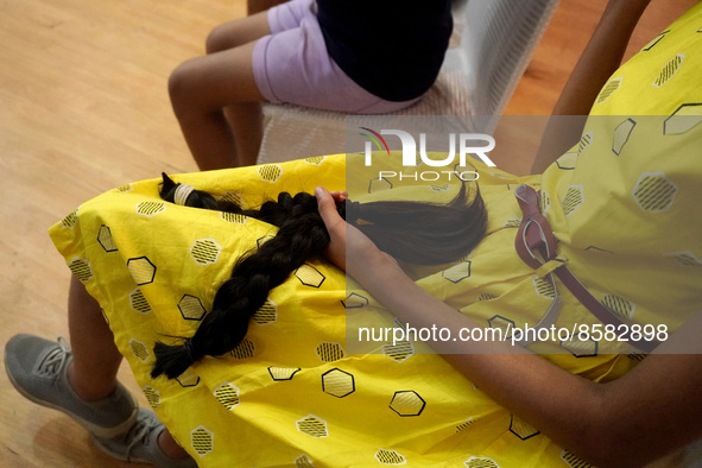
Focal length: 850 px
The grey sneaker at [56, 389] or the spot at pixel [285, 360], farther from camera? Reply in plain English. I think the grey sneaker at [56, 389].
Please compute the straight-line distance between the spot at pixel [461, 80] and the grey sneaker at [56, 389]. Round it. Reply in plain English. My estimate is 0.84 m.
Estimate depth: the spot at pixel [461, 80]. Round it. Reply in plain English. Roughly 1.50 m from the viewpoint.
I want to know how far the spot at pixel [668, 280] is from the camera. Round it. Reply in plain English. It's roughly 0.95 m from the lens.
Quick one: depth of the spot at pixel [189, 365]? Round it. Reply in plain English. 0.99 m from the camera.
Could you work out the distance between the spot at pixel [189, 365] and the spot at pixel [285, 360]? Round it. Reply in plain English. Around 0.11 m.
